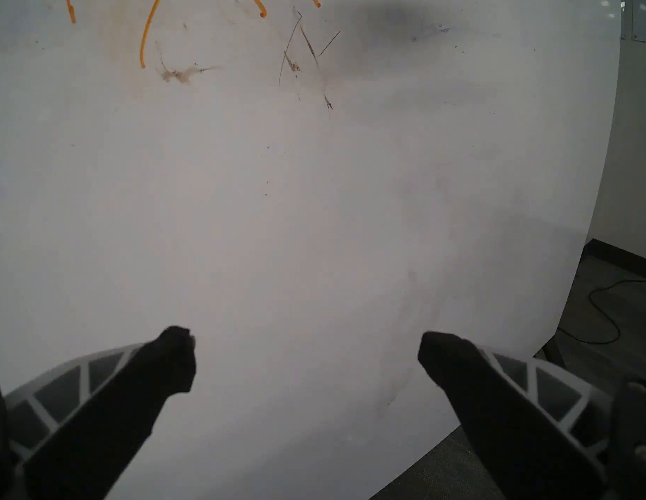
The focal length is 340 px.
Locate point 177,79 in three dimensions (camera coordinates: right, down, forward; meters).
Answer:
(-0.095, -0.112, 0.210)

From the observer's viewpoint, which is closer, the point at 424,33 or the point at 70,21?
the point at 70,21

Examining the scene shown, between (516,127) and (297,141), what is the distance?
353 mm

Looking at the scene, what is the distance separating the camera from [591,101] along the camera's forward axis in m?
0.584

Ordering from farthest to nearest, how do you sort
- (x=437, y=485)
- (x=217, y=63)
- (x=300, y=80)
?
1. (x=437, y=485)
2. (x=300, y=80)
3. (x=217, y=63)

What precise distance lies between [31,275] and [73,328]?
0.051 metres

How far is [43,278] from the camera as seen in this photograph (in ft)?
0.665

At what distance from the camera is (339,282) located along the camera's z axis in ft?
1.213

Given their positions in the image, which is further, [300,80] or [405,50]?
[405,50]

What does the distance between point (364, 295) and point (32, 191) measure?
1.079ft

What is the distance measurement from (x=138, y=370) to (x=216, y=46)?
0.718 feet

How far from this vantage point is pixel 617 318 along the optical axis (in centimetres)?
149.0

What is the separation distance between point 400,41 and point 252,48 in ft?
0.483

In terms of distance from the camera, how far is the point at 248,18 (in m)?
0.220

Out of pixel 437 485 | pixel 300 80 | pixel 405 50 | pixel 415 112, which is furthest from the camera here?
pixel 437 485

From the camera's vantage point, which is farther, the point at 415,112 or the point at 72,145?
the point at 415,112

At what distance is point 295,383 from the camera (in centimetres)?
38.8

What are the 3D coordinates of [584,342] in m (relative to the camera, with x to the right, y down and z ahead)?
(1.157, 0.409, 1.388)

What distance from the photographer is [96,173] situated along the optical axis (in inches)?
7.98

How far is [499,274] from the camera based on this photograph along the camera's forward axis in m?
0.588

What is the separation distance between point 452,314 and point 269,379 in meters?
0.320

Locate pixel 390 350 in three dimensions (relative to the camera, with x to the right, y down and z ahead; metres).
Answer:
(0.096, 0.141, 0.479)

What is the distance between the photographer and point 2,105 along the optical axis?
0.156 meters
